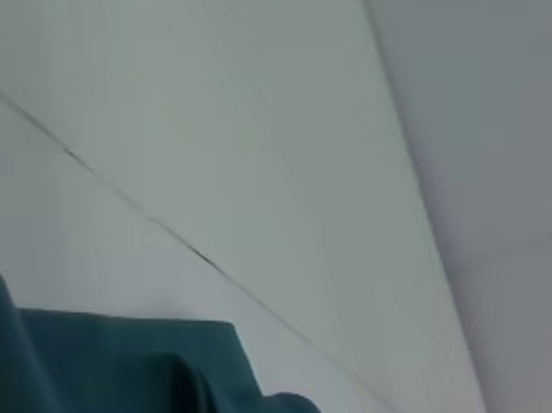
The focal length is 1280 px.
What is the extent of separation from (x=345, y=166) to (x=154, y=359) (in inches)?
17.69

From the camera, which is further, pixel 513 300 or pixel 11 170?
pixel 513 300

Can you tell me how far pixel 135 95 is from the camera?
60.4 cm

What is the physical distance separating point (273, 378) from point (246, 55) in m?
0.25

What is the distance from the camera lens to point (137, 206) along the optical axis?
1.820 feet

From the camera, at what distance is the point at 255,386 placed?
0.57m

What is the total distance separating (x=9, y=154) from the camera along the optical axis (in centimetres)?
46.6

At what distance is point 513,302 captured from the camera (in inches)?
40.64

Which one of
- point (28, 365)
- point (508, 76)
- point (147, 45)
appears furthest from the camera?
point (508, 76)

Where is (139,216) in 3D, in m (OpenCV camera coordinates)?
(-0.058, 0.005, 0.550)

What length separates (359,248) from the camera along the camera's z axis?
862mm

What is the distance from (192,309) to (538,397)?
1.639ft

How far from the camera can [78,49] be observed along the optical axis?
562 mm

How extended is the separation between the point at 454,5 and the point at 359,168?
0.896 ft

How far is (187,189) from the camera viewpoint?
2.021ft

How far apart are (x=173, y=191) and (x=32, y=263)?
0.16 m

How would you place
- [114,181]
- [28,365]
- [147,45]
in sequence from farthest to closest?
[147,45]
[114,181]
[28,365]

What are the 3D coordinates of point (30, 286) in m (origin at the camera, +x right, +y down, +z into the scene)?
(-0.085, 0.028, 0.439)

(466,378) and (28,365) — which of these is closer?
(28,365)

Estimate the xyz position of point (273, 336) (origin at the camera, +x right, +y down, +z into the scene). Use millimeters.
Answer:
(-1, 65, 646)

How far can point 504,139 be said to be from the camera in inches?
42.69

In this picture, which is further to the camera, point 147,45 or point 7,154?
point 147,45

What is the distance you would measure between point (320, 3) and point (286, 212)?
0.35 meters
